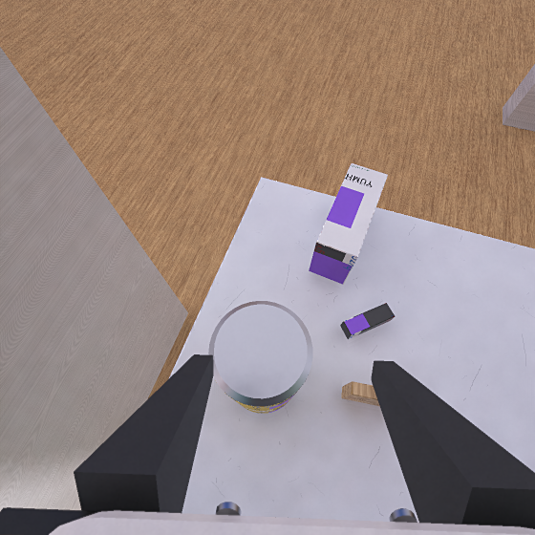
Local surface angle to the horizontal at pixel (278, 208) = 0°
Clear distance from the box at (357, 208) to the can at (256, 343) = 9.0 centimetres
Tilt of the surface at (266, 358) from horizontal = 0°
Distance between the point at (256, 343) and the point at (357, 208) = 18.6 centimetres
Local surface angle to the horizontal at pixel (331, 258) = 90°
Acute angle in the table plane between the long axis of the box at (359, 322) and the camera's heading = 67°
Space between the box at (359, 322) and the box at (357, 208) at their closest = 3.9 centimetres
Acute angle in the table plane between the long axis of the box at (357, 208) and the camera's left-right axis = 66°
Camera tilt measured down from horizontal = 63°
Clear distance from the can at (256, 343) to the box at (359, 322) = 5.9 centimetres
